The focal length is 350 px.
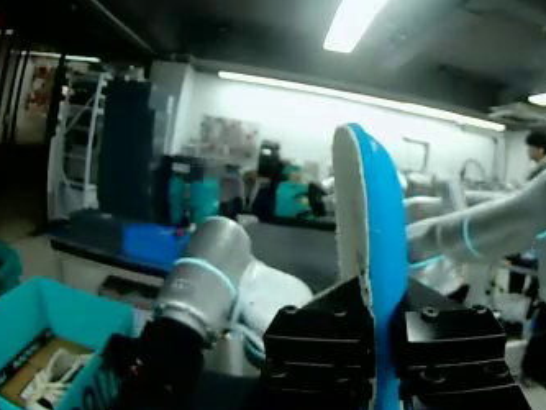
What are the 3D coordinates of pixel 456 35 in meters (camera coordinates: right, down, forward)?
(1.893, -1.825, 3.008)

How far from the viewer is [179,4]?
12.833 feet

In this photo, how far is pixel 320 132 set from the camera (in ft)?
16.311

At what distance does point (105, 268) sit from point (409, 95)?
436.8 centimetres

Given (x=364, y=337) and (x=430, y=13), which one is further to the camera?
(x=430, y=13)

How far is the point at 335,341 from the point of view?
0.081 m

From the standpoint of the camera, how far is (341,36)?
2.808 m

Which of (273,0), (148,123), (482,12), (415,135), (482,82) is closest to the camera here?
(148,123)

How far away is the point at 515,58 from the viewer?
297.6cm

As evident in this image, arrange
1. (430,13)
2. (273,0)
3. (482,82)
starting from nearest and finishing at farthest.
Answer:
(430,13)
(273,0)
(482,82)

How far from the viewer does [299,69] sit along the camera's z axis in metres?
4.647

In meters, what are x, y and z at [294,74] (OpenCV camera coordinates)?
(0.246, -1.822, 4.675)

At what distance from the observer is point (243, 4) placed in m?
3.633

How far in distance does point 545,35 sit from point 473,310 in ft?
12.155

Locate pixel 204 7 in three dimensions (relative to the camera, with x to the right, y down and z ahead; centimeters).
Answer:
(-104.9, -241.6, 390.3)

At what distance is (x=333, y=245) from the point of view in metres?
2.189

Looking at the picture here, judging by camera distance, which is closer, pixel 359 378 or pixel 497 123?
pixel 359 378

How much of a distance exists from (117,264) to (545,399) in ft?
5.164

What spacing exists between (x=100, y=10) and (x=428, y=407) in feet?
16.052

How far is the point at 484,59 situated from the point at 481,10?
1.513m

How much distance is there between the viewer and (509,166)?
4.471 metres

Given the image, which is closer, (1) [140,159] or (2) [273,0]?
(1) [140,159]

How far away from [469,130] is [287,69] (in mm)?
2948
